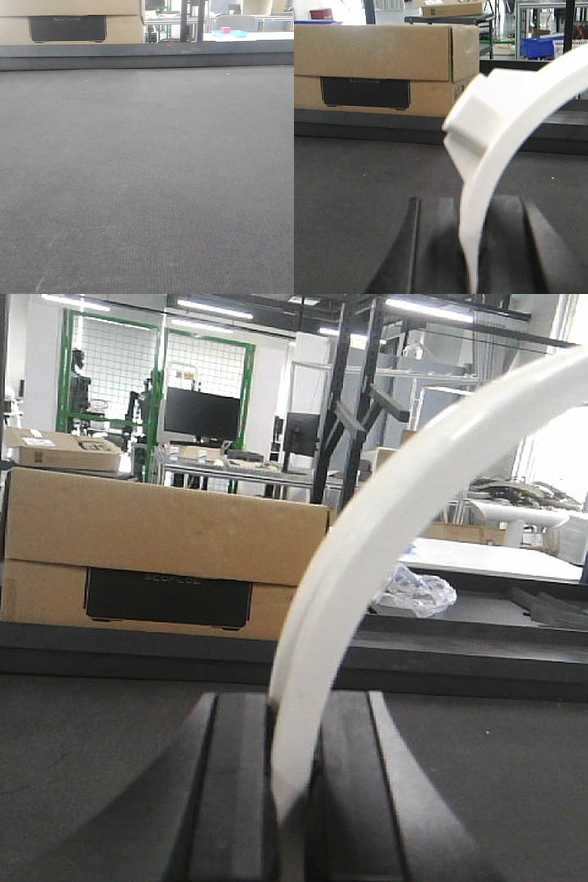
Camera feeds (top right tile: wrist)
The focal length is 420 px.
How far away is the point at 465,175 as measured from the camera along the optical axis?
3.80 inches

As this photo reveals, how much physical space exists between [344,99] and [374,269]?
1.748ft

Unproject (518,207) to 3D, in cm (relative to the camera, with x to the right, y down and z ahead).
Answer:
(1.8, 1.4, 9.8)

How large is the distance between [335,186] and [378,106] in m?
0.253

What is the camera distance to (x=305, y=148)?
3.483ft

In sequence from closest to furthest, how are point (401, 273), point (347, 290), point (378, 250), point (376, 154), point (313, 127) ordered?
point (401, 273)
point (347, 290)
point (378, 250)
point (376, 154)
point (313, 127)

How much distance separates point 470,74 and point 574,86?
0.999 meters

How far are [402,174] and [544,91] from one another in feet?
2.720

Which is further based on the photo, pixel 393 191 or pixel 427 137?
pixel 427 137

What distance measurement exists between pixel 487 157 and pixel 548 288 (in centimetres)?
2.7

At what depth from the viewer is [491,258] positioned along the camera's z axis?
84mm

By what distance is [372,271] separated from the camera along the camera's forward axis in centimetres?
64.8

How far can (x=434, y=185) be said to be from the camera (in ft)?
2.808

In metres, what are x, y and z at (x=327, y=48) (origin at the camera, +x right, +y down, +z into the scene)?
(-0.275, -0.241, 1.026)

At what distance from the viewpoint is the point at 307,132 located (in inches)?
44.16

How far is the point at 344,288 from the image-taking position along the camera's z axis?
62.4 centimetres

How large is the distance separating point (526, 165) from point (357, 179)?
0.357 m

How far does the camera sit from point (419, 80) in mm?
987

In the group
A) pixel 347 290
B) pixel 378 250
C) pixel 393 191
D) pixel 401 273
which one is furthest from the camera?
pixel 393 191

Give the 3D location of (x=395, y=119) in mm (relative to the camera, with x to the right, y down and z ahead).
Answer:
(-108, -68, 1015)

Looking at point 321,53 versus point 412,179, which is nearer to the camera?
point 412,179

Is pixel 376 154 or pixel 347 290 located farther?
pixel 376 154

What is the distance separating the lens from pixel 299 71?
1.071 metres
